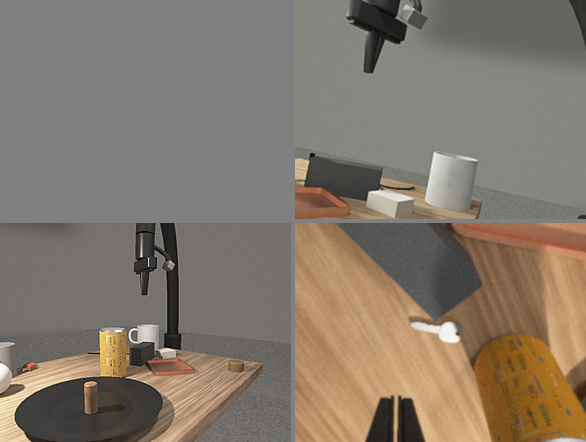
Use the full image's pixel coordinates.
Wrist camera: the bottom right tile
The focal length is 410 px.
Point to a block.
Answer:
(395, 228)

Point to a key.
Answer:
(442, 329)

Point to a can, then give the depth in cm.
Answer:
[539, 427], 25.4 cm

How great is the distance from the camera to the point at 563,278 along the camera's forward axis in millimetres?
324

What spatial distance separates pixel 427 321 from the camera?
334 millimetres

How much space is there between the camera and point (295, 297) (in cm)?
31.2

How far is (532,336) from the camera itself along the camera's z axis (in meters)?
0.34

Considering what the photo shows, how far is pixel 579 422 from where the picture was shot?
0.855 ft
